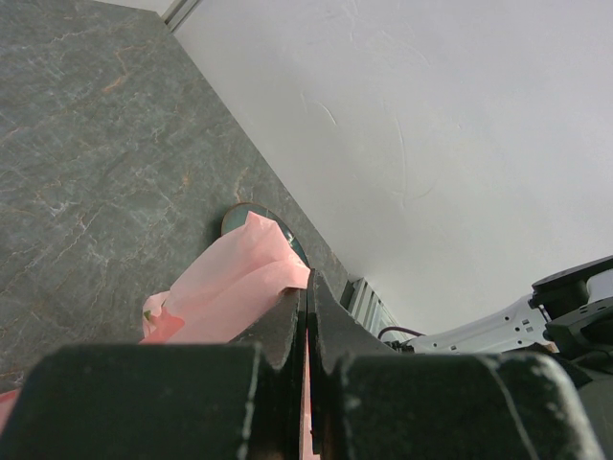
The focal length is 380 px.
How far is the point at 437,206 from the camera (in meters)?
0.803

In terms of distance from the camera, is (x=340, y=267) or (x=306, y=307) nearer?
(x=306, y=307)

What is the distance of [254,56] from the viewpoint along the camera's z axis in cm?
78.7

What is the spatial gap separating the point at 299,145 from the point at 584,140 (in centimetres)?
55.0

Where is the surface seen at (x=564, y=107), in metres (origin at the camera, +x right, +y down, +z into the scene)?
(0.455, -0.223, 0.668)

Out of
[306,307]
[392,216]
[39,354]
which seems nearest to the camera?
[306,307]

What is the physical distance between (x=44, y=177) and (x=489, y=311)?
0.872m

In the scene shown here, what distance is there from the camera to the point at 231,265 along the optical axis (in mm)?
141

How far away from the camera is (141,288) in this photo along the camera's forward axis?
437 mm

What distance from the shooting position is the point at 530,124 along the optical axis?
0.694 meters

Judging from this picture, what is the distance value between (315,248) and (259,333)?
0.736 meters

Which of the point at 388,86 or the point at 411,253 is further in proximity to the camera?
the point at 411,253

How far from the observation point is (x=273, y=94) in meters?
0.806

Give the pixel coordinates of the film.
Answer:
(230, 283)

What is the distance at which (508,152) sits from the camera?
72.4cm

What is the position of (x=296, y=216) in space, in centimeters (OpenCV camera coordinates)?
(-3.4, -3.4, 82.1)

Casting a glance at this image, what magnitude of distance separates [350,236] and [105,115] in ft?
1.815

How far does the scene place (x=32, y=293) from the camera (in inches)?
13.61
